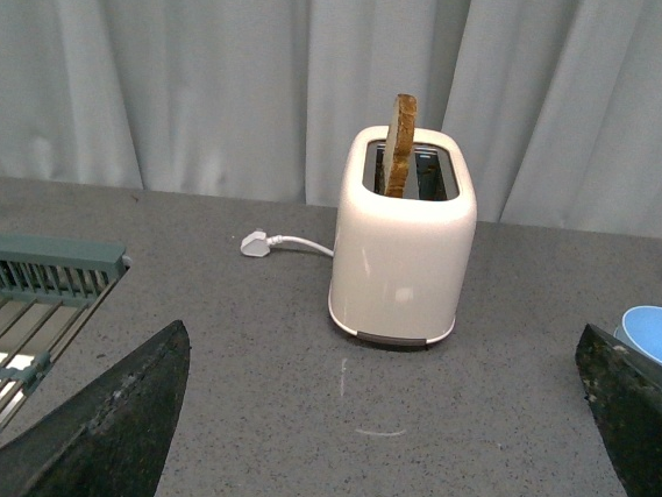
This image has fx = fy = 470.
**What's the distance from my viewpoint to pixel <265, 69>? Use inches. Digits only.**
25

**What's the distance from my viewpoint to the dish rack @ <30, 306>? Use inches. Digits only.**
23

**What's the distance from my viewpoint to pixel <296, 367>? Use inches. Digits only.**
18

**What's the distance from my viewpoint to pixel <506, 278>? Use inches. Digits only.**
24

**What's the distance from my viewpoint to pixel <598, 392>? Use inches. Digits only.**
4

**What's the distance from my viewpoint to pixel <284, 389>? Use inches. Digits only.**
17

